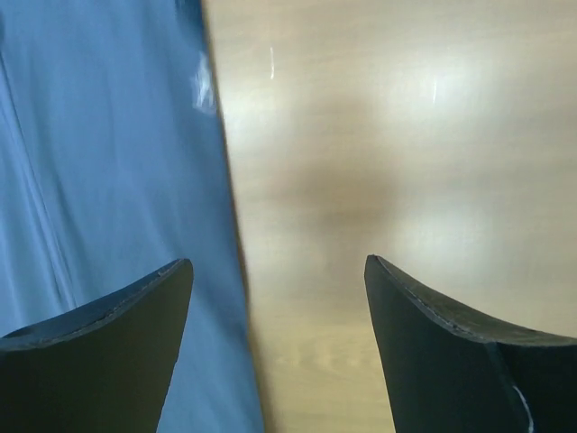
### Measure the gap from the fingertips to the blue cloth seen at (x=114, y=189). [mm] Roughly is fine.
134 mm

